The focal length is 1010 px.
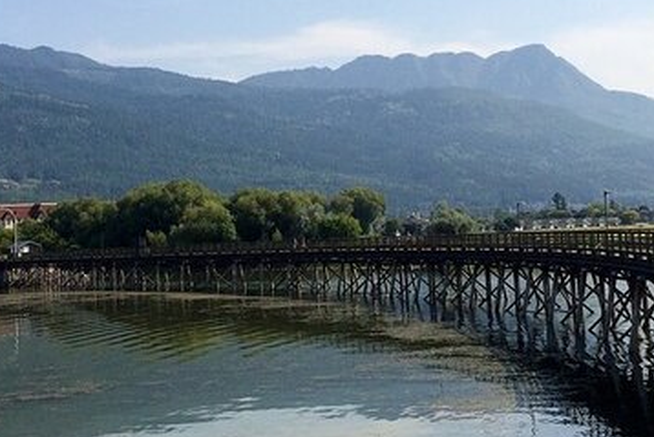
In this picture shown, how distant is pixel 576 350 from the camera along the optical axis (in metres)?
47.2

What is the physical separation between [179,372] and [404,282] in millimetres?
35091

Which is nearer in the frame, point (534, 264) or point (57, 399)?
point (57, 399)

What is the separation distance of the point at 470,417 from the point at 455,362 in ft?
41.3

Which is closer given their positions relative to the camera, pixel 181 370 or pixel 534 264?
pixel 181 370

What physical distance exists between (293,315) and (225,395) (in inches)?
1243

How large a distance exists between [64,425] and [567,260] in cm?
2685

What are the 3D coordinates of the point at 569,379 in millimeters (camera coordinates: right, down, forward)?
(9750, 6485, 40366)

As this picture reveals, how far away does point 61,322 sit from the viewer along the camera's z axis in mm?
74272

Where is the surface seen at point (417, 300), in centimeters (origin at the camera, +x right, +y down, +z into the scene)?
(686, 624, 7645)

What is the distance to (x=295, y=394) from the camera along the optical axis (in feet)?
131

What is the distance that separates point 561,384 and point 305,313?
35.8m

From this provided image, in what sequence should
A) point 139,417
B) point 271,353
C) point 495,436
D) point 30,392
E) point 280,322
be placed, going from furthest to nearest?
1. point 280,322
2. point 271,353
3. point 30,392
4. point 139,417
5. point 495,436

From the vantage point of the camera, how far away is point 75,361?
5237 cm

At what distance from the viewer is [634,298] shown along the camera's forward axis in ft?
131

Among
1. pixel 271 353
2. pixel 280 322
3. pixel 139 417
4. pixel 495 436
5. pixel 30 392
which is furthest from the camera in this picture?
pixel 280 322

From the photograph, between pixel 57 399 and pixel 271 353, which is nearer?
pixel 57 399

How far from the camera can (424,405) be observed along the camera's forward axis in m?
36.0

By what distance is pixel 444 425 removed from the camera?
3249 cm

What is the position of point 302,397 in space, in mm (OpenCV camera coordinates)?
(-937, 6905, 39155)

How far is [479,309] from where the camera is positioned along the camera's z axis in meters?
74.8

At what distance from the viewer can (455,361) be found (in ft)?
153

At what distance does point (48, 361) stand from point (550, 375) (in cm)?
2631
